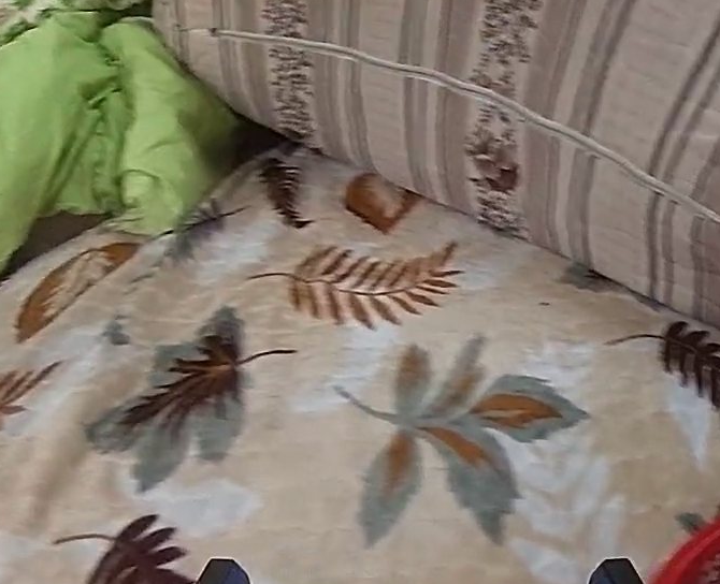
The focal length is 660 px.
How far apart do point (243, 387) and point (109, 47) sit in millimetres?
556

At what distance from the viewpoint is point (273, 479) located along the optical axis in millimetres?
351

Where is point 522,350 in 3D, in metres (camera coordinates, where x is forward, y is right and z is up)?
(0.437, 0.110, -0.038)

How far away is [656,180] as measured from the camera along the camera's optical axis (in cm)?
40.4

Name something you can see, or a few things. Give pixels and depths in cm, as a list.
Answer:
- leaf-print blanket (317, 373): 43.8 cm

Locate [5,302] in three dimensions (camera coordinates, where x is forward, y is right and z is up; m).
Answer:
(0.593, -0.353, 0.002)

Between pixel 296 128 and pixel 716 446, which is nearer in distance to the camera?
pixel 716 446

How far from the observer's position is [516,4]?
45.7 cm

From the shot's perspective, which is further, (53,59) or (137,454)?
(53,59)

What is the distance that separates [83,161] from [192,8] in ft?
0.704

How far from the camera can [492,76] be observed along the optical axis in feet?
1.647

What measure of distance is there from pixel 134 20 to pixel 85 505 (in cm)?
65.5

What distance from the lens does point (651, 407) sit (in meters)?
0.375

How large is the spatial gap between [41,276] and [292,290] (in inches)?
11.51

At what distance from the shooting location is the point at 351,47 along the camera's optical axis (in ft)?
1.939

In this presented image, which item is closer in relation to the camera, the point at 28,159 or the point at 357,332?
the point at 357,332

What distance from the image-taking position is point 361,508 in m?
0.325

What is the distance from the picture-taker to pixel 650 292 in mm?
467
